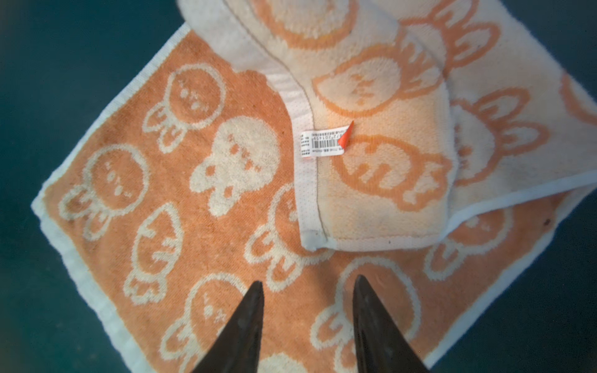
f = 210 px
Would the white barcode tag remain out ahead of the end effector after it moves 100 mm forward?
No
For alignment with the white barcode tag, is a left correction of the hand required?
No
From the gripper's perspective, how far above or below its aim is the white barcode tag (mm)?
46 mm up
